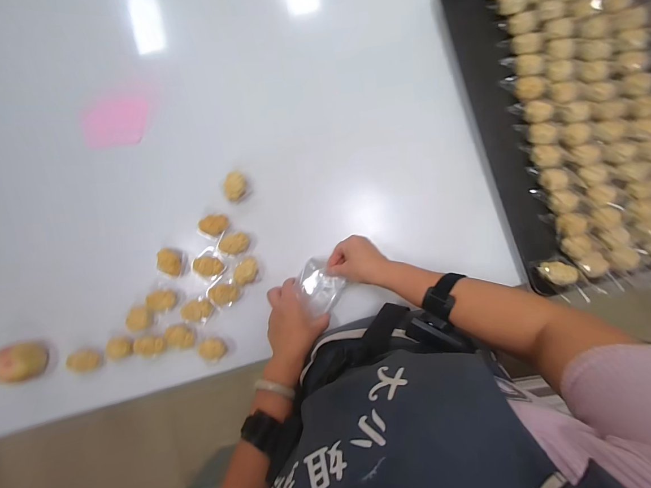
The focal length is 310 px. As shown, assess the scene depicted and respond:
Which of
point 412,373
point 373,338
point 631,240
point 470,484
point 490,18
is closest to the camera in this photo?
point 470,484

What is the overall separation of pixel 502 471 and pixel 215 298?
0.474m

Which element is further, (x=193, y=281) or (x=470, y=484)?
(x=193, y=281)

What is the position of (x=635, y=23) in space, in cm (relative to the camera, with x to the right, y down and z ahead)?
(55.2, -39.2, 56.1)

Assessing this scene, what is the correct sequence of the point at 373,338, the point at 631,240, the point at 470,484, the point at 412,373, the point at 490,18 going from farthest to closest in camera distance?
the point at 490,18, the point at 631,240, the point at 373,338, the point at 412,373, the point at 470,484

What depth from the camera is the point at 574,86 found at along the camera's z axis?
1.846 feet

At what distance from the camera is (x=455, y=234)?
0.607 metres

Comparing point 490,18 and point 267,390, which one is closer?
point 267,390

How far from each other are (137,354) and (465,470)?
0.573 m

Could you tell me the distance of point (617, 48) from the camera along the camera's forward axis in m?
0.551

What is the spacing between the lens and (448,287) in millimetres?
390

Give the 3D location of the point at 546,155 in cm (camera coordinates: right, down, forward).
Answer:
(38.1, -15.2, 54.3)

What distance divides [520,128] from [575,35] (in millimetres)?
192

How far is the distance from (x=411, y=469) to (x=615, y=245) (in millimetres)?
551

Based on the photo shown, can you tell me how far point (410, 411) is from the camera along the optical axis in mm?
251

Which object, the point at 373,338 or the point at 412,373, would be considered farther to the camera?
the point at 373,338

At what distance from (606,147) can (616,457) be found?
0.574 metres

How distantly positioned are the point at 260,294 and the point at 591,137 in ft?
2.162

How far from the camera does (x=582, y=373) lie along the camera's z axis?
0.243 metres

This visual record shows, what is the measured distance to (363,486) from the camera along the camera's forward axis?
0.740 ft

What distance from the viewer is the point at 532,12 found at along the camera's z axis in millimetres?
566

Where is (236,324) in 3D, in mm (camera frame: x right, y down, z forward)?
(-165, 149, 581)

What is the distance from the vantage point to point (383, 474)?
0.745ft
